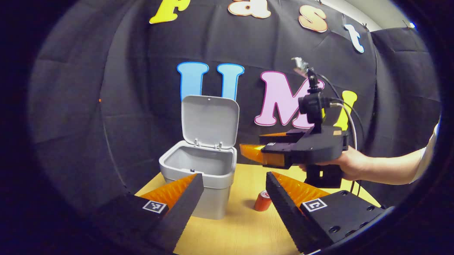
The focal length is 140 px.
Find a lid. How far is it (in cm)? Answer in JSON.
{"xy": [208, 112], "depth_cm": 47.6}
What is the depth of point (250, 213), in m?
0.409
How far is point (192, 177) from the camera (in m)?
0.130
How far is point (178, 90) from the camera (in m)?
0.699
